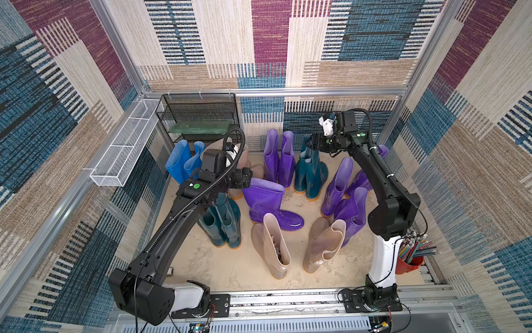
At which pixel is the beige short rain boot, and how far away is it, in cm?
(267, 234), 63.9 cm
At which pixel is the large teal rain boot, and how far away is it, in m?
(231, 224), 0.664 m
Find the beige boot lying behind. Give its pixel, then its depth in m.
(331, 236), 0.654 m
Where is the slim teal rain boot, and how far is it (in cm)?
(212, 225), 66.4 cm
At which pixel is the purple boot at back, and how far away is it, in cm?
(287, 164), 88.2 cm
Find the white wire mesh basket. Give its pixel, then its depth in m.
(111, 167), 0.717 m
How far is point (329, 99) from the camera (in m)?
1.02
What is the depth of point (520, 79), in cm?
54.6
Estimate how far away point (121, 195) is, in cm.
81.6
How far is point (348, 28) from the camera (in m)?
0.78
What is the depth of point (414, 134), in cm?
95.3
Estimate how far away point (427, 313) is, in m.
0.76
